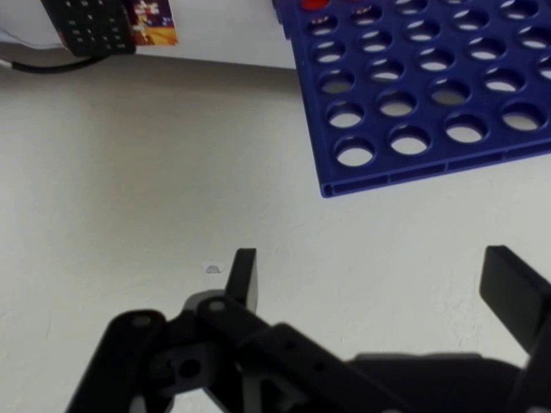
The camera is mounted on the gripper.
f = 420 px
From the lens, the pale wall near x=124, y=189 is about 416 millimeters away.
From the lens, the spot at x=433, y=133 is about 260 millimeters away.
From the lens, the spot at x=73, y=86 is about 470 millimeters away.
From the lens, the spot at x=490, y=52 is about 294 millimeters away.
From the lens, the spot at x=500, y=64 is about 277 millimeters away.
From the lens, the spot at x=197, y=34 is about 423 millimeters away.
